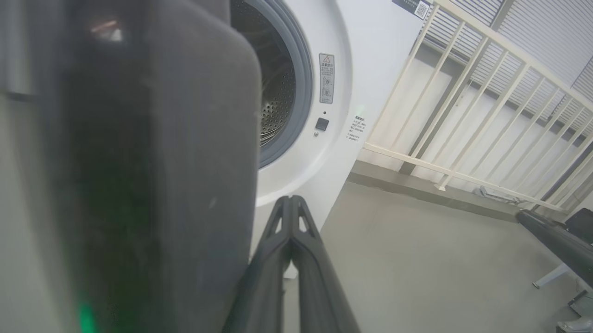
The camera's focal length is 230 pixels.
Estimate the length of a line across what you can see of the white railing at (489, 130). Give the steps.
True size: about 87.4 cm
Endpoints: (463, 180), (530, 55)
Size in the image = sqrt((530 - 463)^2 + (180 - 55)^2) = 142 px
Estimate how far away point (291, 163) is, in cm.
47.9
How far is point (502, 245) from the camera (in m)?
1.408
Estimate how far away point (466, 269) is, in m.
1.047
